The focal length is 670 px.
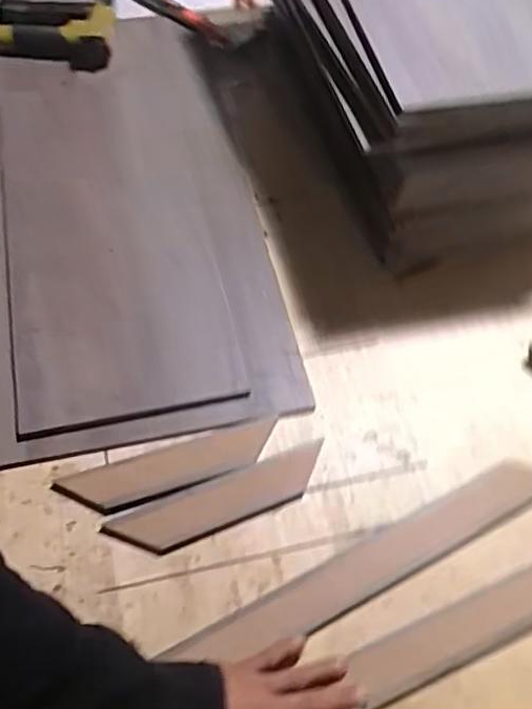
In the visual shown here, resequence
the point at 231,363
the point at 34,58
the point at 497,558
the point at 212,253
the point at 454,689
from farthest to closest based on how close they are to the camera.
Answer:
1. the point at 34,58
2. the point at 212,253
3. the point at 231,363
4. the point at 497,558
5. the point at 454,689

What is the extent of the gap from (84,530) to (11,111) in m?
0.594

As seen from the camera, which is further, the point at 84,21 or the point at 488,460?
the point at 84,21

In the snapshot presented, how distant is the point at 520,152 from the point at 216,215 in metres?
0.330

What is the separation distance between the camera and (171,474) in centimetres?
62.9

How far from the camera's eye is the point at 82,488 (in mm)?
622

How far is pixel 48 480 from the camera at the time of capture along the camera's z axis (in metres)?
0.629

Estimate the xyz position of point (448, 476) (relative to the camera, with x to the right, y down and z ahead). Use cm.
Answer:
(17.8, 11.9, 64.8)

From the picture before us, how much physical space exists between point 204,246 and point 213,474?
0.272 metres

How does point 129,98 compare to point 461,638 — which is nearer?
point 461,638

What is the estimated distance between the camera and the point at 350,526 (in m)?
0.614

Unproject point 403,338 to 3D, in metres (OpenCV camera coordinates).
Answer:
(0.150, -0.017, 0.735)

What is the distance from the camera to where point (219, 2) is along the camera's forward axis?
3.401ft

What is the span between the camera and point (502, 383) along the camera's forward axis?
70.4 centimetres

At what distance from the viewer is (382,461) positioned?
65.4cm

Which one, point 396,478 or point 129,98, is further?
point 129,98

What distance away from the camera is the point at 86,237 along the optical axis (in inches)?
30.14

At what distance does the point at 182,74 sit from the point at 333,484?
633 mm

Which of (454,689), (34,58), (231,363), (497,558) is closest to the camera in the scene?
(454,689)

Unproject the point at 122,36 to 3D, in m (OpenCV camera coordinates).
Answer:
(-0.199, -0.441, 0.955)

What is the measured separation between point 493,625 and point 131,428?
1.234ft

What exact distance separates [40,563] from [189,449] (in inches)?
6.68

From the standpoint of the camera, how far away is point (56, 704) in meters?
0.434
